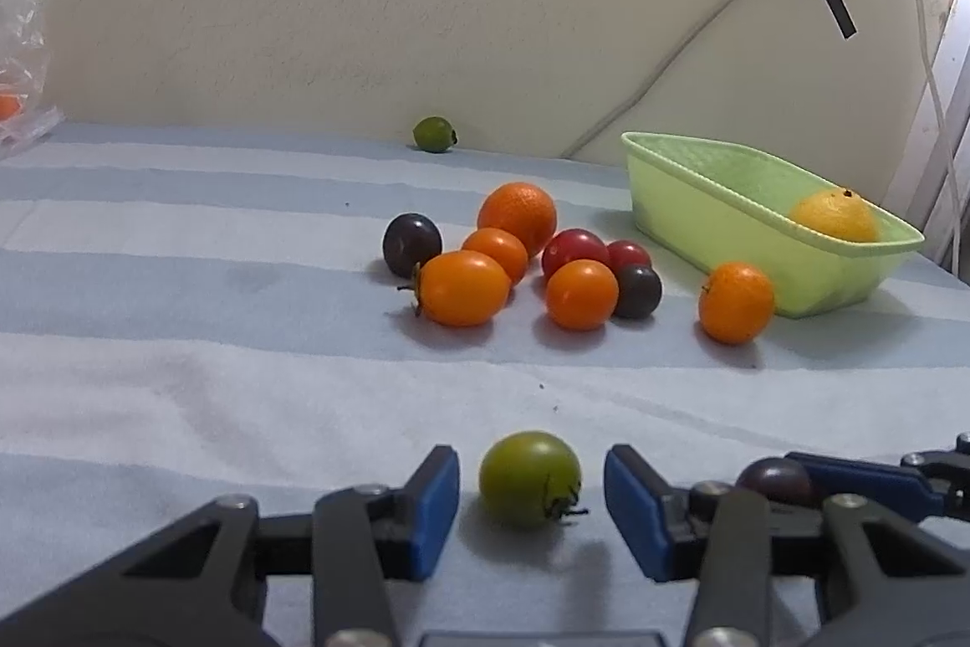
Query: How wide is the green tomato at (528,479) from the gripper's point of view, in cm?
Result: 2.6 centimeters
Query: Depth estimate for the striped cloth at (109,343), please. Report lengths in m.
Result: 0.178 meters
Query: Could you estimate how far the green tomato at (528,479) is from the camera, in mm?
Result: 149 millimeters
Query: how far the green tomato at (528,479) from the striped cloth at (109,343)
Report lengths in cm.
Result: 15.2 centimeters
